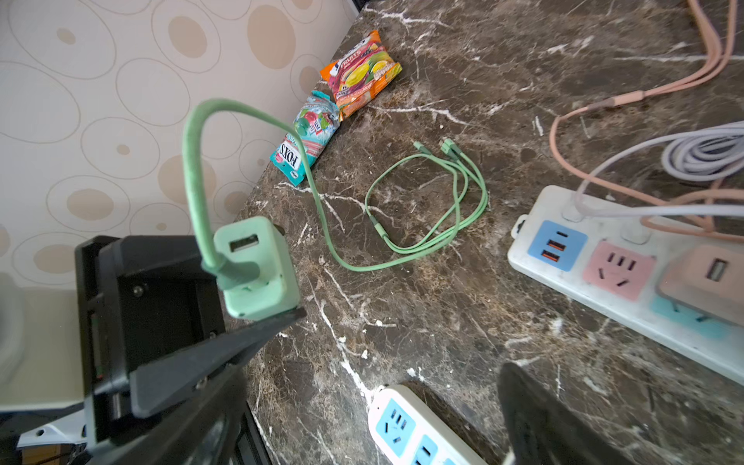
Operator: Up or down in my own frame, to aim at the pale green plug at (249, 241)?
Robot: The gripper should go up.
Operator: How deep is the power strip at (600, 243) relative to the fingertips, in the gripper's pointing direction, in inches?
Robot: 4.7 inches more.
Operator: Need the left-right offset of the pale green plug at (249, 241) wrt the fingertips. Use inches.
Robot: Maybe 2.1 inches to the left.
Operator: What is the lateral distance, with direction, from the gripper tips to the power strip at (600, 243), in inches?
Robot: Approximately 7.4 inches to the right.
Operator: what is distance of the pale green plug at (249, 241) to the camera
Use inches.
Robot: That's 4.7 inches.
